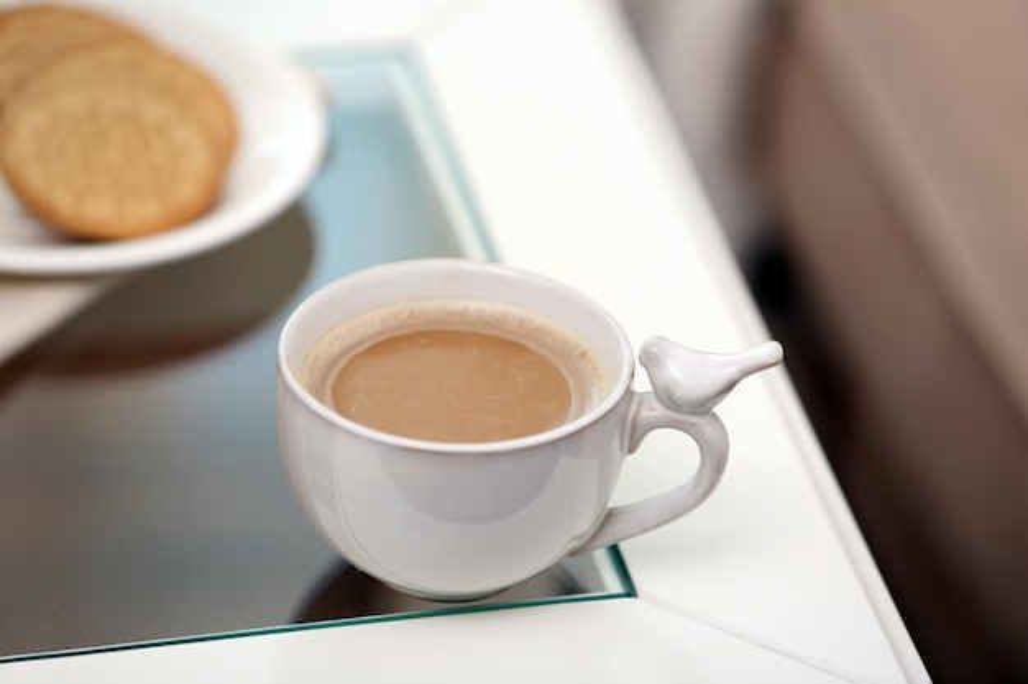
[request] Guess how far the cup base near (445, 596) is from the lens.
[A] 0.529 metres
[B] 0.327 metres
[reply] [A] 0.529 metres
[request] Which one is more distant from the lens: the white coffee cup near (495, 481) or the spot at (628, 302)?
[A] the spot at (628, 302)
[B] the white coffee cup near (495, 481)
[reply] [A] the spot at (628, 302)
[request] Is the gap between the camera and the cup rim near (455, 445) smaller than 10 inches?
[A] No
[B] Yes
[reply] [A] No
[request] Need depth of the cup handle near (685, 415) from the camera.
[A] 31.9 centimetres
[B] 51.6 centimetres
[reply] [B] 51.6 centimetres
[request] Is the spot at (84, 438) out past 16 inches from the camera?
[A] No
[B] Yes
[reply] [B] Yes
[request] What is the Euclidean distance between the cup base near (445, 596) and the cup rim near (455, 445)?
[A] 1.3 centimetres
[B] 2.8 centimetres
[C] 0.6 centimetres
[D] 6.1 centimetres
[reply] [D] 6.1 centimetres
